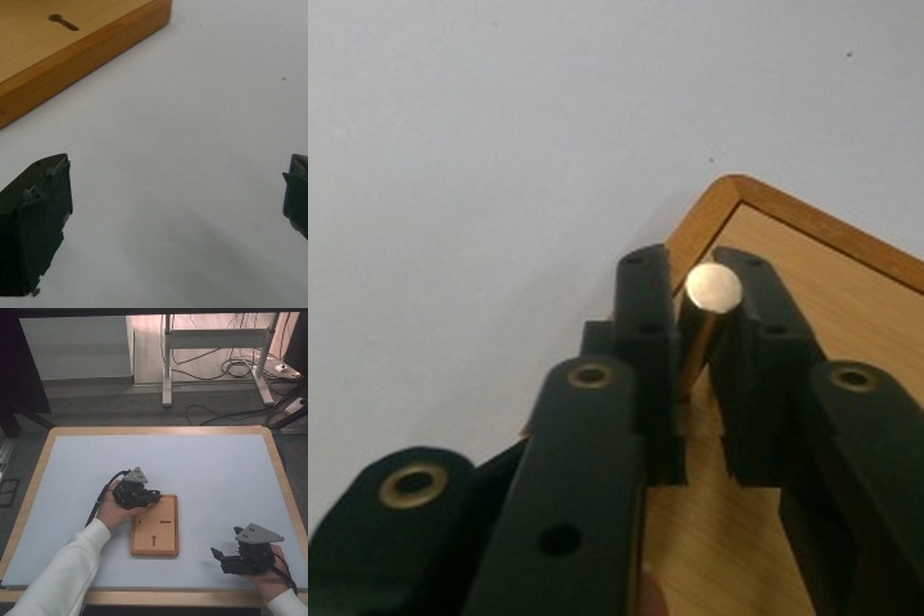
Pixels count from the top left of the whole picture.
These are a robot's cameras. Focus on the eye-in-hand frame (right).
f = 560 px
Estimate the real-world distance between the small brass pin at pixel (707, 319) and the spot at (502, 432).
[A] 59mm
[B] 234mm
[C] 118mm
A
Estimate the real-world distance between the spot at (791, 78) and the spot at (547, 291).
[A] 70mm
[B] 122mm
B
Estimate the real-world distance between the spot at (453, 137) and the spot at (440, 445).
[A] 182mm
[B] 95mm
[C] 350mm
B
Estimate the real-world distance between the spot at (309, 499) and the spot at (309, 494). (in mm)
1mm
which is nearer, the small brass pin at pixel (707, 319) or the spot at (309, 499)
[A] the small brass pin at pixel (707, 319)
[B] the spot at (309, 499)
A
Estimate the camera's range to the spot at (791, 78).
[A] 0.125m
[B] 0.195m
B
